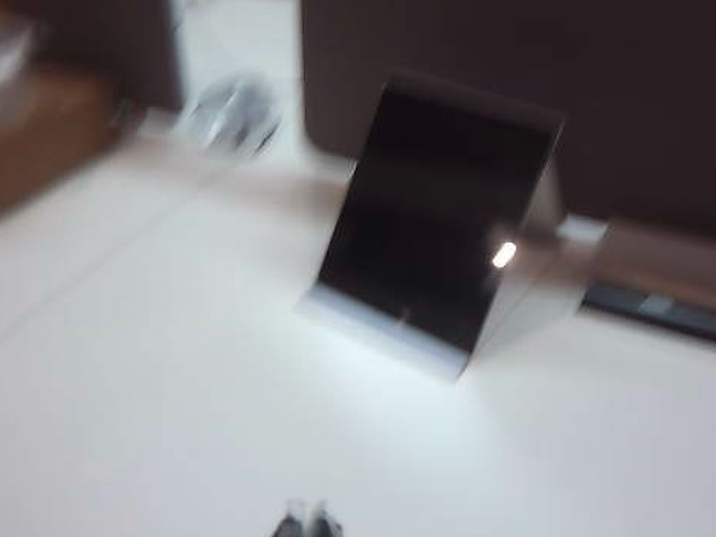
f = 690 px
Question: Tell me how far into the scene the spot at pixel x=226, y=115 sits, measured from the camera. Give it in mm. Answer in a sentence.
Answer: Measured from the camera, the spot at pixel x=226, y=115 is 1019 millimeters away.

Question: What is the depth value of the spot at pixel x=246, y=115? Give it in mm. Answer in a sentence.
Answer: Seen from the camera, the spot at pixel x=246, y=115 lies at a depth of 1010 millimeters.

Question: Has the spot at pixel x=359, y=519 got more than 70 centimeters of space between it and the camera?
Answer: nope

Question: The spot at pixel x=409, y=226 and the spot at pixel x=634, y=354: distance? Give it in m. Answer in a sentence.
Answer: The segment joining the spot at pixel x=409, y=226 and the spot at pixel x=634, y=354 has a length of 0.249 meters.

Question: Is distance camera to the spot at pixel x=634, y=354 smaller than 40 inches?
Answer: yep

